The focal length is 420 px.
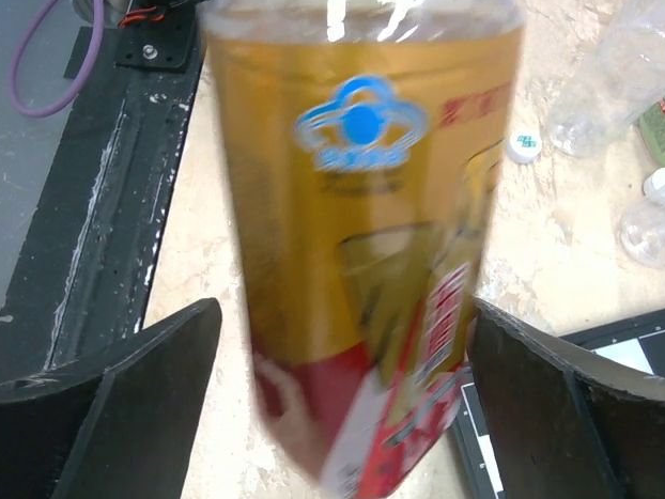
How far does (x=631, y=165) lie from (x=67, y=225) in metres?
0.508

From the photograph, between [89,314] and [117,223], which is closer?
[89,314]

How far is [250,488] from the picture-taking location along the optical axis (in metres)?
0.298

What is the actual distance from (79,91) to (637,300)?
538 millimetres

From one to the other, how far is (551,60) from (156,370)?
47.5cm

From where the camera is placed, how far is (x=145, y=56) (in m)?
0.420

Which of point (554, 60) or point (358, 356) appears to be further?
point (554, 60)

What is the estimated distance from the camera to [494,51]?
0.072 m

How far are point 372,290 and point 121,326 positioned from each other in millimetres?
311

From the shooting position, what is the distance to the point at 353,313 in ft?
0.293

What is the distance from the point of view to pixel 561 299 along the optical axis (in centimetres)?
34.0

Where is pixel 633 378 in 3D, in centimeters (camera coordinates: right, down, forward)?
(5.6, 2.4, 7.5)

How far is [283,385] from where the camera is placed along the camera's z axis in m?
0.111

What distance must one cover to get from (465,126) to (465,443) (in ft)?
0.893

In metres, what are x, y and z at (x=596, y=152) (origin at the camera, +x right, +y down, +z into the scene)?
(0.247, -0.091, 0.386)

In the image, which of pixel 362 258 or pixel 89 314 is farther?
pixel 89 314

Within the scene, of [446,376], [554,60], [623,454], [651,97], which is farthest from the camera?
[554,60]

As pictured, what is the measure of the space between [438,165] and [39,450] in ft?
0.259

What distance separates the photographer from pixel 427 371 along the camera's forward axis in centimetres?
10.9

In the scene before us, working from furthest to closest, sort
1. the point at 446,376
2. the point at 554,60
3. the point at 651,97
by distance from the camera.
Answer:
the point at 554,60
the point at 651,97
the point at 446,376

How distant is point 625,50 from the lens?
28.6cm

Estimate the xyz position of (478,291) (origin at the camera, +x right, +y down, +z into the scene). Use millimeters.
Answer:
(121, 34, 343)

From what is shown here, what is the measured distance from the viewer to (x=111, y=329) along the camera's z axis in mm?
335
